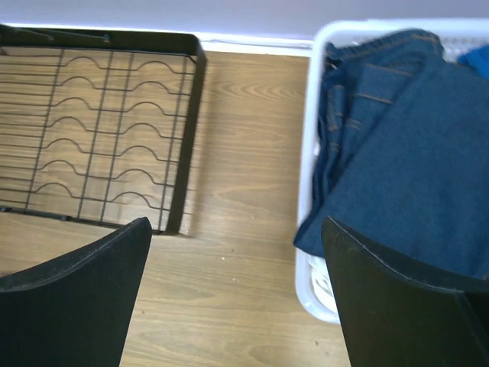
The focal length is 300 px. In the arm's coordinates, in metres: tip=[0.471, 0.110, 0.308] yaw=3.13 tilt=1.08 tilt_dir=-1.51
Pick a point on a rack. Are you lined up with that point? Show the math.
Rack: pixel (99, 138)
Where the gripper would land if lowered vertically: (267, 240)
Error right in the image ≈ -0.268 m
Error up in the image ≈ 0.165 m
Image right, in the arm's axes = (cos(yaw), sin(yaw)) = (cos(3.13), sin(3.13)) = (-1.000, 0.012)
Image up, in the arm's axes = (-sin(yaw), cos(yaw)) = (-0.012, -1.000)
Move = error right × image right + error up × image up = -0.268 × (-1.000, 0.012) + 0.165 × (-0.012, -1.000) = (0.266, -0.168) m
Target = tip + move = (0.471, 0.110) + (0.266, -0.168) = (0.737, -0.058) m
Length of the move = √(0.266² + (-0.168)²) = 0.315 m
Lined up (within 0.02 m)? 0.315 ≥ 0.02, so no
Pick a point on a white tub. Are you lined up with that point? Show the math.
White tub: pixel (306, 192)
Where the gripper would land if lowered vertically: (267, 240)
Error right in the image ≈ 0.050 m
Error up in the image ≈ 0.049 m
Image right, in the arm's axes = (cos(yaw), sin(yaw)) = (cos(3.13), sin(3.13)) = (-1.000, 0.012)
Image up, in the arm's axes = (-sin(yaw), cos(yaw)) = (-0.012, -1.000)
Move = error right × image right + error up × image up = 0.050 × (-1.000, 0.012) + 0.049 × (-0.012, -1.000) = (-0.051, -0.048) m
Target = tip + move = (0.471, 0.110) + (-0.051, -0.048) = (0.420, 0.062) m
Length of the move = √((-0.051)² + (-0.048)²) = 0.070 m
Lined up (within 0.02 m)? 0.070 ≥ 0.02, so no
